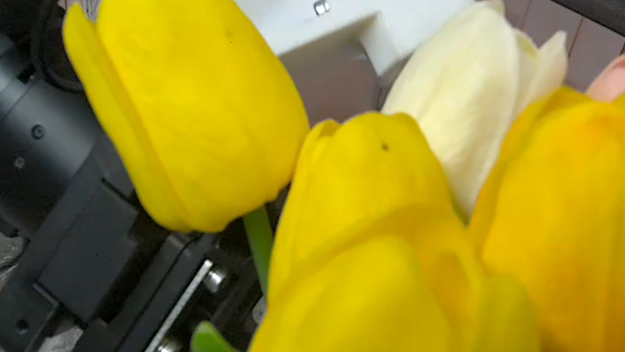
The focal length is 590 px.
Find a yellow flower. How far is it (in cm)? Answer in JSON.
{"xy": [192, 94], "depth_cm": 10.1}
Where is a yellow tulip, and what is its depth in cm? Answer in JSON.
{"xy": [367, 167], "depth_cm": 8.6}
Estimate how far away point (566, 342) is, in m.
0.067
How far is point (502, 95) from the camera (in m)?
0.109
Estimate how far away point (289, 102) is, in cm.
10.8
